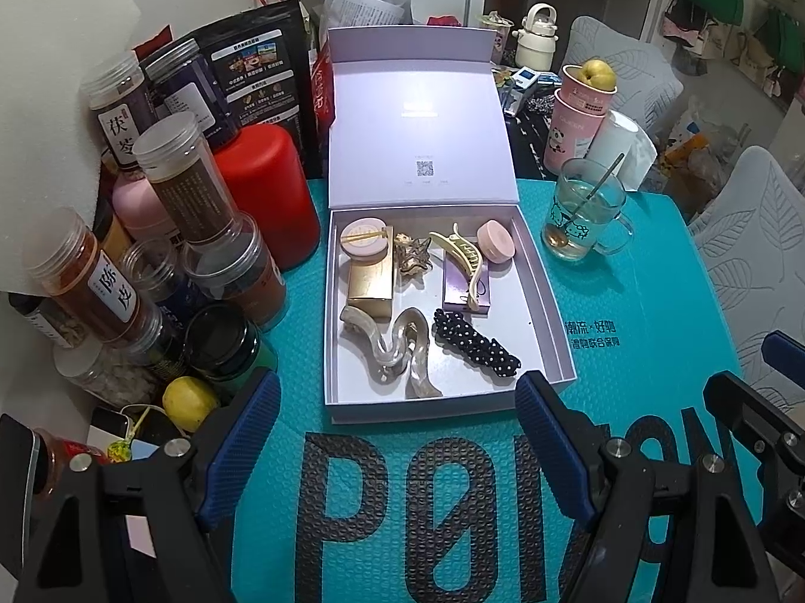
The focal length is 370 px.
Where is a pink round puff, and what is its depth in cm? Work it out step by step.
Pixel: (494, 239)
Endpoints: (483, 224), (508, 261)
Apparent size = √((508 - 483)² + (261 - 224)²) = 45 px
Physical size ≈ 5.1 cm
Depth = focal length × physical size / apparent size = 370 × 5.1 / 45 = 41.9 cm
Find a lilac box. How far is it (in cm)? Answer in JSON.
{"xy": [552, 324], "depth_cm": 33.9}
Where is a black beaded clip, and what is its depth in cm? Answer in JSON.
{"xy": [477, 351], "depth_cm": 34.3}
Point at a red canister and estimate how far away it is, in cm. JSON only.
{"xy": [267, 195], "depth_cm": 33.7}
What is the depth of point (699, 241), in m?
0.50
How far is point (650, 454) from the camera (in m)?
0.28
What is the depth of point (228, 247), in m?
0.30
